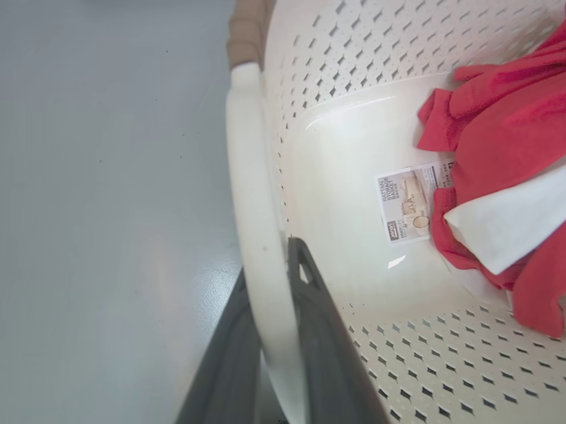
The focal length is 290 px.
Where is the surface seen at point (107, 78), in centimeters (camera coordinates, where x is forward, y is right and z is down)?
(28.2, -17.8, -13.5)

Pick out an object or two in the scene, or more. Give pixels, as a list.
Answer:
- small label (406, 202)

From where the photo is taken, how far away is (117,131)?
28.2 centimetres

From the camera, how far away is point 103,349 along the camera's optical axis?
27.8 centimetres

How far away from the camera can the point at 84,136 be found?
28.3cm

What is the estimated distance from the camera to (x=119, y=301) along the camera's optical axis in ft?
0.911

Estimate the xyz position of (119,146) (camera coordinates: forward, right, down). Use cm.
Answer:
(28.2, -16.2, -6.5)

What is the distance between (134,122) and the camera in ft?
0.922

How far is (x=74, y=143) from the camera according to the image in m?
0.284

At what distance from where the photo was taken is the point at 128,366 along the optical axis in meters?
0.277

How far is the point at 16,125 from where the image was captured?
285 millimetres
